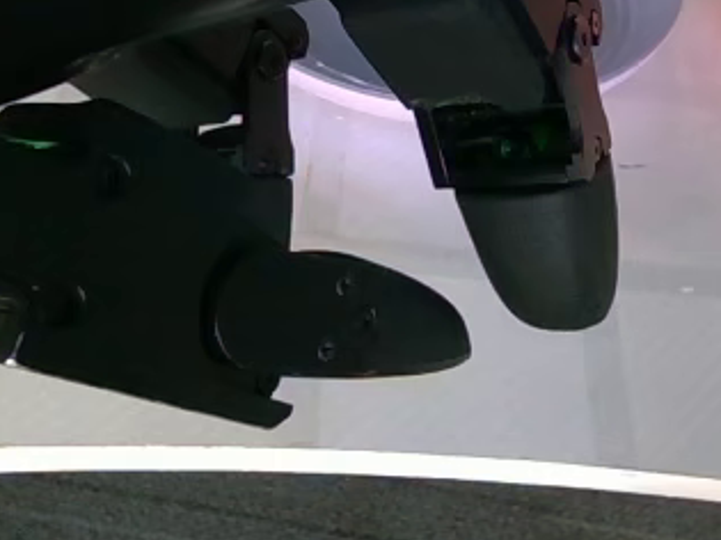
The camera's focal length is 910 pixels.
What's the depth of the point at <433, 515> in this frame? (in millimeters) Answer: That's 931 mm.
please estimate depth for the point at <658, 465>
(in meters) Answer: Approximately 0.253 m.
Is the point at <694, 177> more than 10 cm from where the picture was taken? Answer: Yes
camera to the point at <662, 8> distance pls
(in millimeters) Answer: The camera is 339 mm from the point at <662, 8>.
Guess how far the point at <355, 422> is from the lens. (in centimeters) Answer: Approximately 25.6 cm.
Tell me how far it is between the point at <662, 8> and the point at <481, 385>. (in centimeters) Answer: Just about 17.6 cm.
